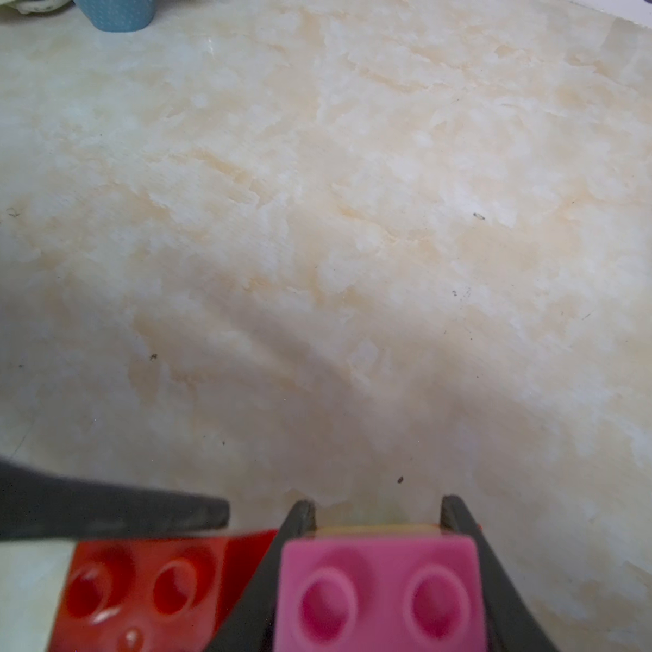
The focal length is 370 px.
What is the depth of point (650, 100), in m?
0.30
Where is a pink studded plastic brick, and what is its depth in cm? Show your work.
Location: (376, 594)
Edge pixels: (279, 593), (481, 593)
Apparent size = 481 - 279 = 202 px
Physical size: about 3.2 cm
Distance from the camera = focal length * physical size / apparent size = 370 * 3.2 / 202 = 5.9 cm
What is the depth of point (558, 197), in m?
0.25
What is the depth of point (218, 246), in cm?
22.3
